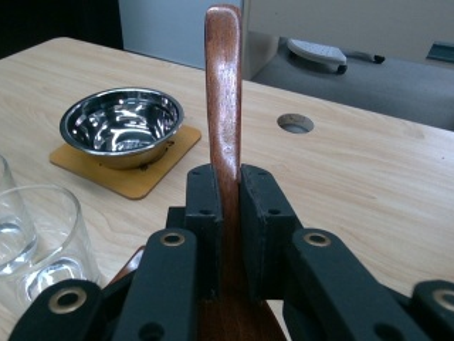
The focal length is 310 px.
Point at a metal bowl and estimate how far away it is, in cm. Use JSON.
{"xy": [121, 124], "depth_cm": 38.8}
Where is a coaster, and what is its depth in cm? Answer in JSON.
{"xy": [131, 182], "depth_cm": 33.3}
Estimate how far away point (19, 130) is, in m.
0.411
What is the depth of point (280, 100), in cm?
47.1
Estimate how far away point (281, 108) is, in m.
0.452
